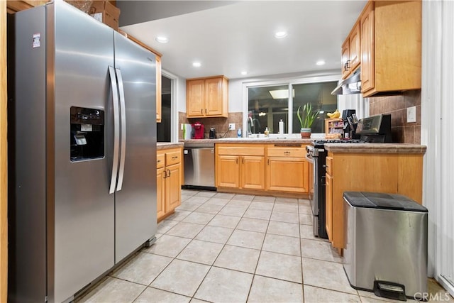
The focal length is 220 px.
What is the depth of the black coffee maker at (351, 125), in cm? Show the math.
Endpoints: (351, 109), (353, 139)
Physical size ~ 36.9 cm
Size in pixels = sqrt((353 - 351)**2 + (139 - 109)**2) = 30 px
Depth = focal length * physical size / size in pixels = 220 * 36.9 / 30 = 270.6 cm
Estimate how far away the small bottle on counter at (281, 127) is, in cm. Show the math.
Endpoints: (281, 119), (281, 134)
Physical size ~ 28.5 cm
Size in pixels = 134 - 119 = 15 px
Depth = focal length * physical size / size in pixels = 220 * 28.5 / 15 = 418.0 cm
